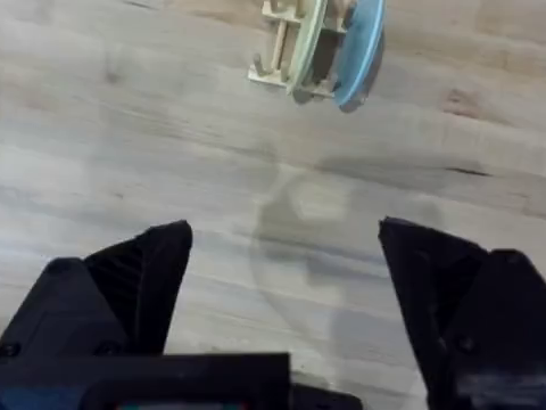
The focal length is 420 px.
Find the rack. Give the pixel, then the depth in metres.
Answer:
(280, 51), 0.444 metres

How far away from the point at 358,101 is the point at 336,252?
0.168 metres

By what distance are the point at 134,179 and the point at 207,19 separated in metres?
0.193

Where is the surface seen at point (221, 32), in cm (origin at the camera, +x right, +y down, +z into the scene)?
(-5.7, -18.9, 45.4)

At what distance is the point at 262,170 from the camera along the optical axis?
46.3cm

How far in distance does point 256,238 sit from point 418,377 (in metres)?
0.242

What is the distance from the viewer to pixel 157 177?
1.538 ft

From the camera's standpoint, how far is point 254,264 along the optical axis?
0.471 metres

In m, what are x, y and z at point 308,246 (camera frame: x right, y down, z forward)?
(0.040, 0.046, 0.466)

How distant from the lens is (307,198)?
0.463m

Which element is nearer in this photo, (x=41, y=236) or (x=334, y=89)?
(x=334, y=89)

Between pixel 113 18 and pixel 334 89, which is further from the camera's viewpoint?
pixel 113 18

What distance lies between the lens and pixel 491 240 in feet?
1.498

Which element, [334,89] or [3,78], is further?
[3,78]

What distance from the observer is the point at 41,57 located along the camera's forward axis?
1.528ft

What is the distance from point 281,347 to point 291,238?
12.6 centimetres

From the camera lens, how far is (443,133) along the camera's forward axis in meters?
0.450

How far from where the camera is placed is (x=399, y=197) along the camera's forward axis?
0.458 m
